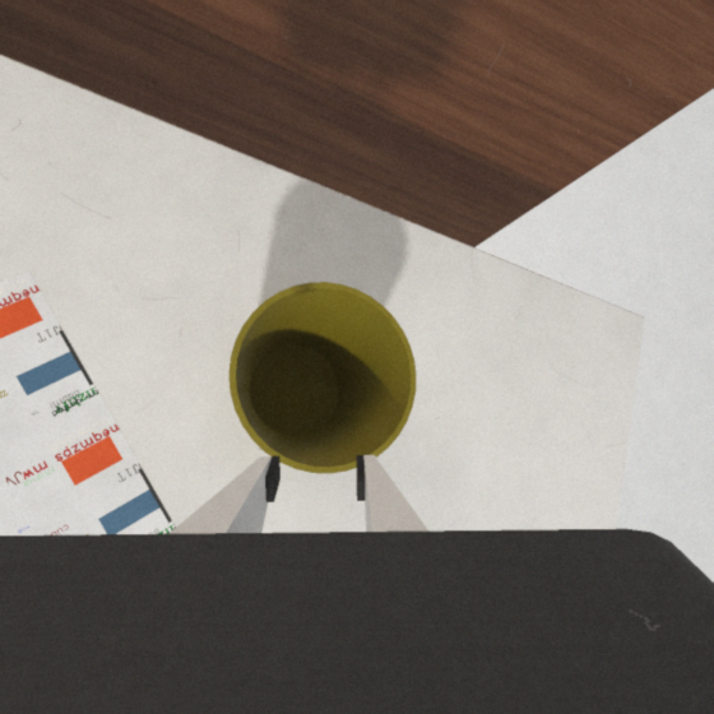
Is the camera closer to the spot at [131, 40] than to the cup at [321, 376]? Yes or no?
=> no
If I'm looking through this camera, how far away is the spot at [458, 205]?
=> 70.5 cm
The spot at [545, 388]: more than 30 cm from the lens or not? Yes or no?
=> yes
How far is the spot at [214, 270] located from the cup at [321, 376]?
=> 9.5 cm
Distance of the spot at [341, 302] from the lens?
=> 25.0 cm
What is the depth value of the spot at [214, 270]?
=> 31.1 cm
